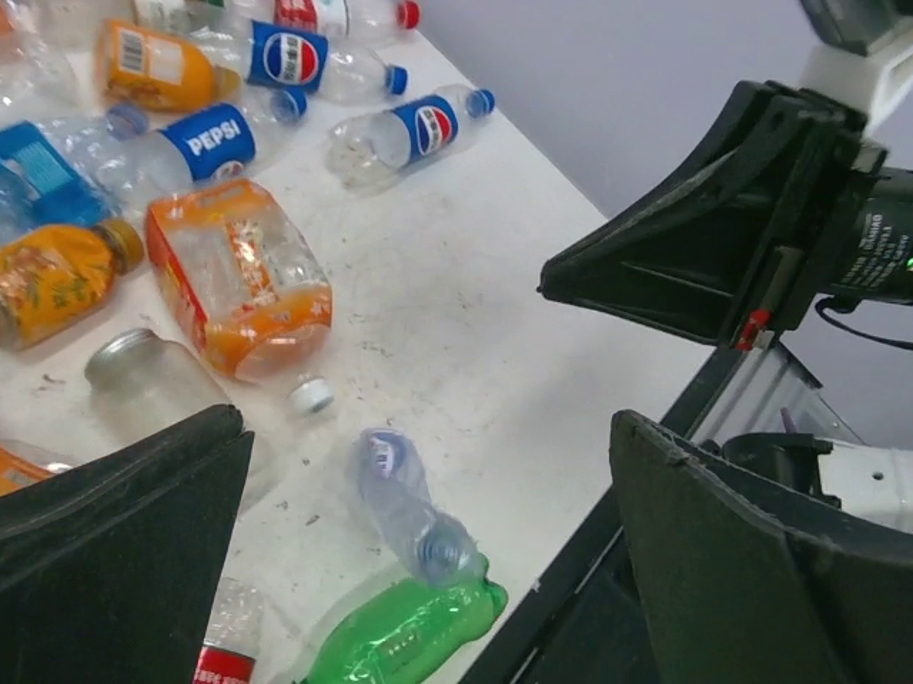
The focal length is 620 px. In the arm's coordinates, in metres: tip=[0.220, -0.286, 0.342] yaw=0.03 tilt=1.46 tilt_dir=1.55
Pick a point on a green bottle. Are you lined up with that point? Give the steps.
Green bottle: pixel (401, 634)
Spot straight below the gripper: (252, 614)
Error right in the picture ≈ 0.086 m
Error up in the picture ≈ -0.013 m
Picture right, in the arm's axes = (cos(yaw), sin(yaw)) = (cos(0.03), sin(0.03)) = (1.000, 0.030)
Picture up, in the arm's axes = (-sin(yaw), cos(yaw)) = (-0.030, 1.000)
Move = error right × picture right + error up × picture up = 0.086 × (1.000, 0.030) + (-0.013) × (-0.030, 1.000) = (0.086, -0.010) m
Goal = tip + move = (0.220, -0.286) + (0.086, -0.010) = (0.306, -0.296) m
Length of the move = √(0.086² + (-0.010)²) = 0.087 m
Lined up (within 0.02 m)? 0.087 ≥ 0.02, so no
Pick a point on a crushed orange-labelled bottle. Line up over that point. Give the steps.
Crushed orange-labelled bottle: pixel (32, 288)
Spot straight below the gripper: (252, 614)
Error right in the picture ≈ -0.178 m
Error up in the picture ≈ 0.179 m
Picture right, in the arm's axes = (cos(yaw), sin(yaw)) = (cos(0.03), sin(0.03)) = (1.000, 0.030)
Picture up, in the arm's axes = (-sin(yaw), cos(yaw)) = (-0.030, 1.000)
Move = error right × picture right + error up × picture up = -0.178 × (1.000, 0.030) + 0.179 × (-0.030, 1.000) = (-0.183, 0.174) m
Goal = tip + move = (0.220, -0.286) + (-0.183, 0.174) = (0.037, -0.112) m
Length of the move = √((-0.183)² + 0.174²) = 0.253 m
Lined up before the move (within 0.02 m)? 0.253 ≥ 0.02, so no
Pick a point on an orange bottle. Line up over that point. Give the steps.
Orange bottle: pixel (246, 288)
Spot straight below the gripper: (252, 614)
Error right in the picture ≈ -0.048 m
Error up in the picture ≈ 0.212 m
Picture right, in the arm's axes = (cos(yaw), sin(yaw)) = (cos(0.03), sin(0.03)) = (1.000, 0.030)
Picture up, in the arm's axes = (-sin(yaw), cos(yaw)) = (-0.030, 1.000)
Move = error right × picture right + error up × picture up = -0.048 × (1.000, 0.030) + 0.212 × (-0.030, 1.000) = (-0.054, 0.211) m
Goal = tip + move = (0.220, -0.286) + (-0.054, 0.211) = (0.166, -0.075) m
Length of the move = √((-0.054)² + 0.211²) = 0.218 m
Lined up before the move (within 0.02 m)? 0.218 ≥ 0.02, so no
